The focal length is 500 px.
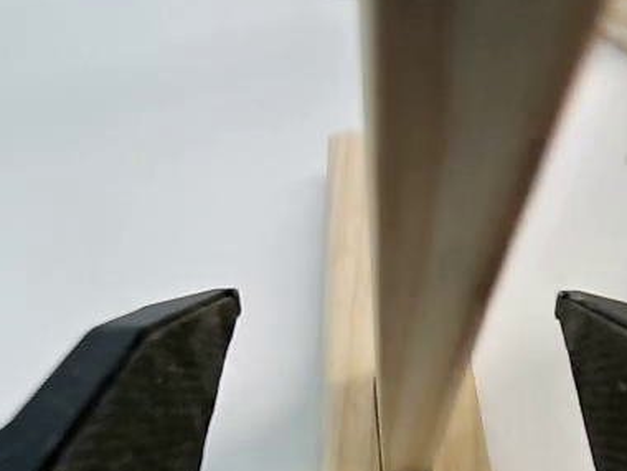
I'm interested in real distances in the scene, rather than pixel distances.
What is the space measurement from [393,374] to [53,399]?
0.045 metres

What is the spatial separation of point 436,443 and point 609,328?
0.041 meters

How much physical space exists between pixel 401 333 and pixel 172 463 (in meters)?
0.038

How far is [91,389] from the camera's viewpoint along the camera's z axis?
0.210 feet

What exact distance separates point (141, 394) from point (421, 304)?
3.9 centimetres

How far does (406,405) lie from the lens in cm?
8.3

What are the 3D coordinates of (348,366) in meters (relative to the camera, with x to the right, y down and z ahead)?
(0.009, 0.033, 0.122)

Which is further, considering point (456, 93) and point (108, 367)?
point (108, 367)

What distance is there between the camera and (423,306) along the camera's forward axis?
63 millimetres

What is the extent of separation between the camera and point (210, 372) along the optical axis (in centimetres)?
8.9

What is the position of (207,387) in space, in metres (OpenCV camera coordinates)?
(-0.018, 0.026, 0.088)

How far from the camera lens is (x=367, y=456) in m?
0.109

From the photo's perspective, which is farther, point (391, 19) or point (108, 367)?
point (108, 367)

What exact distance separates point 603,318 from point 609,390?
0.011 meters

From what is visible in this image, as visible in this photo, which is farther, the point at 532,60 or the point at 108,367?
the point at 108,367

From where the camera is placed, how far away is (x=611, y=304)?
0.080 meters

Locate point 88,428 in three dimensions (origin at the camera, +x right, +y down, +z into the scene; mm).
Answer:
(-25, 22, 60)

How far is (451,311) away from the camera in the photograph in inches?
2.48

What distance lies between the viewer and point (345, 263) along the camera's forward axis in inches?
5.73

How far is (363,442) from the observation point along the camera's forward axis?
0.111 meters

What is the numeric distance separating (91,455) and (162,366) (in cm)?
1.6
